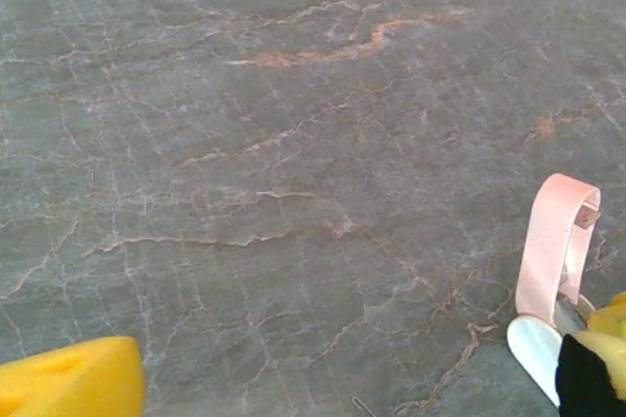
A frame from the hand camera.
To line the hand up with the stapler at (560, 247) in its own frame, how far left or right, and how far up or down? Right 76 millimetres, down 46 millimetres.
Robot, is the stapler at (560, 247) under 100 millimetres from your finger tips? No.
